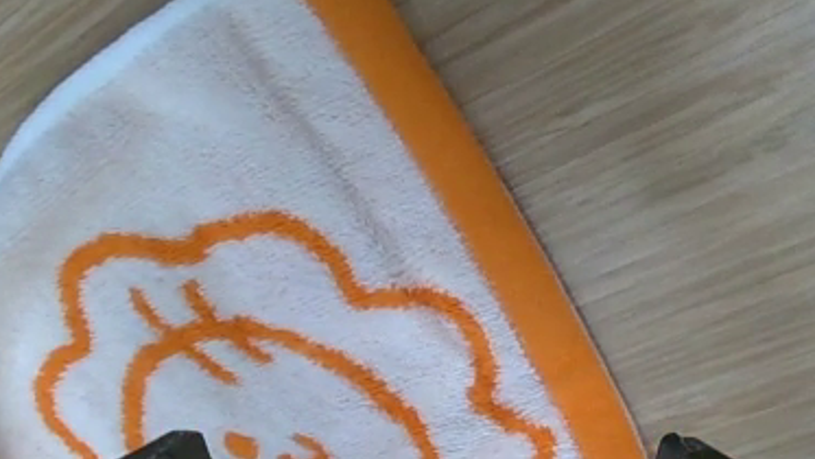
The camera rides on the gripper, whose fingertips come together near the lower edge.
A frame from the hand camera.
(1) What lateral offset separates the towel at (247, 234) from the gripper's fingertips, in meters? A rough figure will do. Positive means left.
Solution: 0.05
